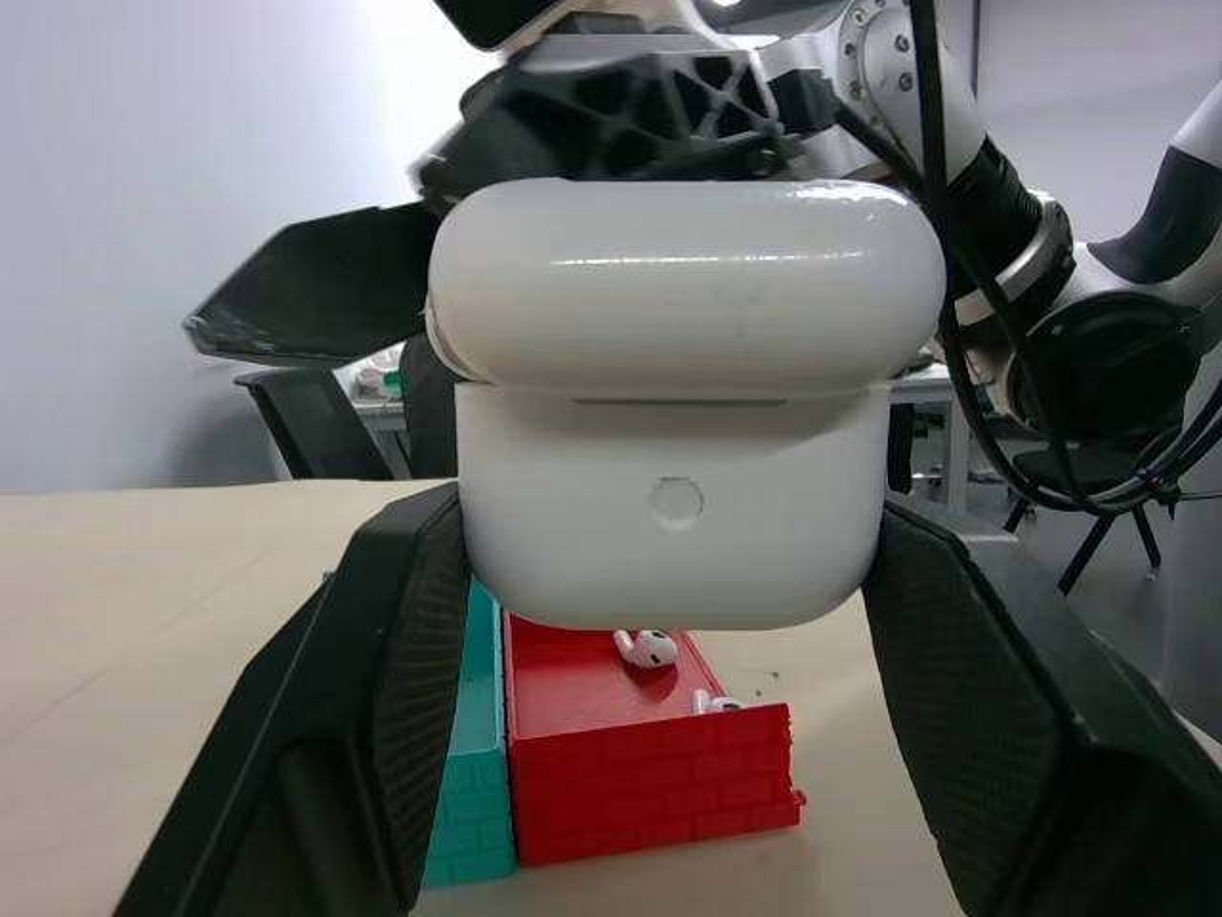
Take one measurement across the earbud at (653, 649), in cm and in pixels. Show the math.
Real span ≈ 2.5 cm
Opposite edges: (619, 649), (676, 649)
Apparent span = 676 - 619 = 57 px
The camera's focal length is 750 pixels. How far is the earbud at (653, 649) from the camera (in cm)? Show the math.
Depth = focal length · real span / apparent span = 750 · 2.5 / 57 = 32.9 cm
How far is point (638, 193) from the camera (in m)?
0.076
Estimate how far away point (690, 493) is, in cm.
8.4
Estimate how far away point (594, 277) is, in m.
0.071
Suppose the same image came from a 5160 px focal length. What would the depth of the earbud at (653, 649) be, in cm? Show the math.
Depth = focal length · real span / apparent span = 5160 · 2.5 / 57 = 226.3 cm
